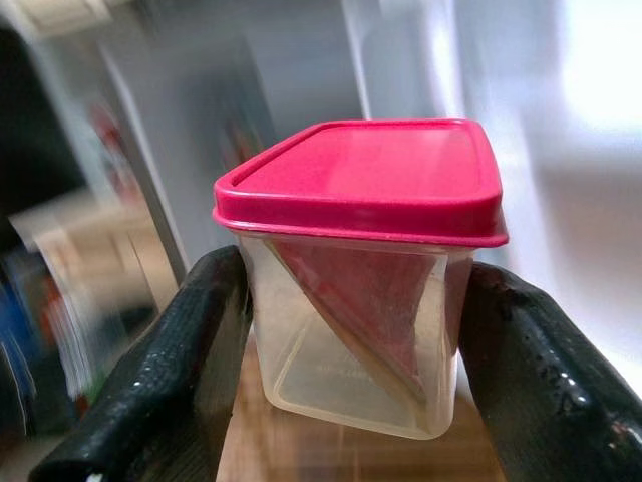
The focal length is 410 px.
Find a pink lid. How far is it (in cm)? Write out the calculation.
Pixel: (406, 181)
Edge pixels: (216, 183), (500, 183)
Span in pixels = 500 - 216 = 284 px
Physical span ~ 5.6 cm
Distance = focal length * physical span / span in pixels = 410 * 5.6 / 284 = 8.1 cm
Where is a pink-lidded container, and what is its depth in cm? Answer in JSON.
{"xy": [359, 220], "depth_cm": 7.4}
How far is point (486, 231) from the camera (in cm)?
6.9
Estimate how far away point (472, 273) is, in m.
0.091
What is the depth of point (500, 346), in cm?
7.5
